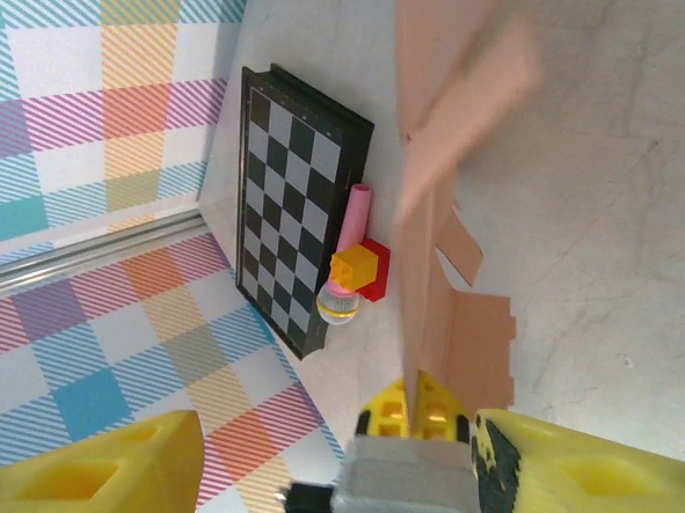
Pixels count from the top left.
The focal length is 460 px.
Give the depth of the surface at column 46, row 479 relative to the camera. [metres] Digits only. 0.07
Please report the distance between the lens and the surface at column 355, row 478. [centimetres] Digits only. 13
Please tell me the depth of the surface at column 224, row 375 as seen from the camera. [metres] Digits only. 0.79
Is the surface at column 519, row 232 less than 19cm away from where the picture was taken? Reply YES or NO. NO
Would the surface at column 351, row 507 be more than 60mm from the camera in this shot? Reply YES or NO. YES
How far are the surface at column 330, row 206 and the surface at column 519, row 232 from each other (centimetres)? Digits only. 19
